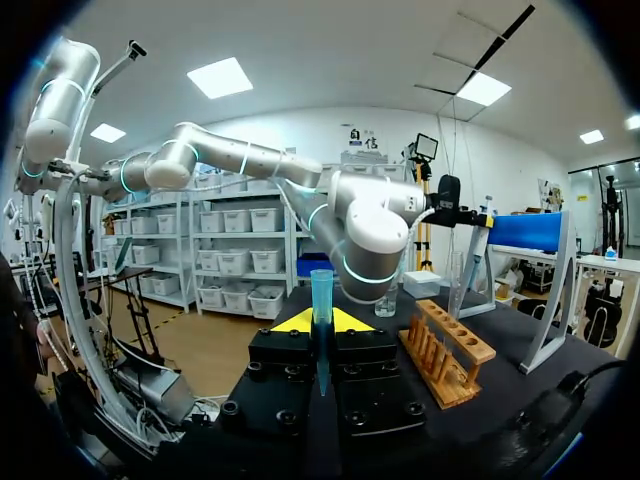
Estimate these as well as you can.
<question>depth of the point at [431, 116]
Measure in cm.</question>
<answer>Approx. 243.1 cm</answer>
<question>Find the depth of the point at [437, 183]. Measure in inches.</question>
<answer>Approx. 96.1 in</answer>
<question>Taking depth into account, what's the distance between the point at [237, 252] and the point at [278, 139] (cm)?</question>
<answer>Approx. 154.1 cm</answer>
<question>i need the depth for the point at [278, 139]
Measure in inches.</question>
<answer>Approx. 99.7 in</answer>
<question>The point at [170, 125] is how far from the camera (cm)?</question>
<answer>Approx. 233.0 cm</answer>
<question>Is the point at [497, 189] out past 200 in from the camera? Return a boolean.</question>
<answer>False</answer>
